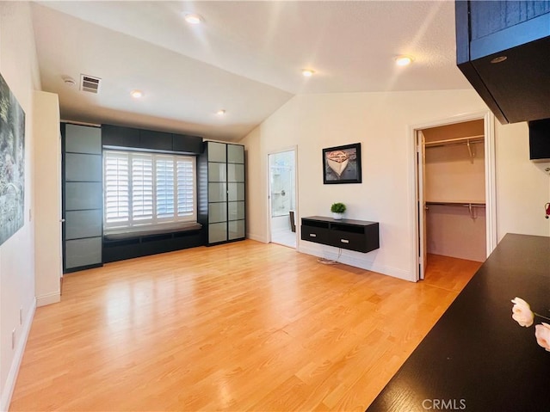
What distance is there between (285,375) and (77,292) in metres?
2.89

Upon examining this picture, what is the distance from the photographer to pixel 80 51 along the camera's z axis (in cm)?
297

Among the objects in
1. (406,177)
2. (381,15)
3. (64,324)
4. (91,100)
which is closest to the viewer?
(381,15)

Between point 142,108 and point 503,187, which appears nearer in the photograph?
point 503,187

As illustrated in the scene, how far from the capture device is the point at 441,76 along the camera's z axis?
8.44ft

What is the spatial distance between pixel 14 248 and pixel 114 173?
339cm

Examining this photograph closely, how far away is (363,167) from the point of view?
3.85 m

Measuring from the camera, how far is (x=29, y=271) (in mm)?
2466

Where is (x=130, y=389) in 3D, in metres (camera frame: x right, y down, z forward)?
(-0.93, 1.18, 1.64)

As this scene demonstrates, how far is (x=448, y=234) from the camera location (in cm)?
448

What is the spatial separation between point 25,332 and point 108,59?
305cm

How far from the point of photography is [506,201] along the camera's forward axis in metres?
2.65

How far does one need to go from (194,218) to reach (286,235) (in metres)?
2.34

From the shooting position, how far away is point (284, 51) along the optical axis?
8.52 feet

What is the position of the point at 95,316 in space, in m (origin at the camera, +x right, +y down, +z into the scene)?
(-1.83, 1.12, 2.59)

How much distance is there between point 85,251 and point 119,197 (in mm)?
1208

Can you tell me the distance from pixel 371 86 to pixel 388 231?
1.99 meters

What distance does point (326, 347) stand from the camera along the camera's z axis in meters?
2.03

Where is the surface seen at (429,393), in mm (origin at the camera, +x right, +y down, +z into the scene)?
(344, 417, 567)

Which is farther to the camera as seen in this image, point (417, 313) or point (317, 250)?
point (317, 250)

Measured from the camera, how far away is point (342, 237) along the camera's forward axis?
3736 mm

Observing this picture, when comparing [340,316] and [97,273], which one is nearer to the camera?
[340,316]

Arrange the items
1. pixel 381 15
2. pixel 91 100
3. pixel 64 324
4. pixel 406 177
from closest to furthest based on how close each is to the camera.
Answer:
pixel 381 15 < pixel 64 324 < pixel 406 177 < pixel 91 100
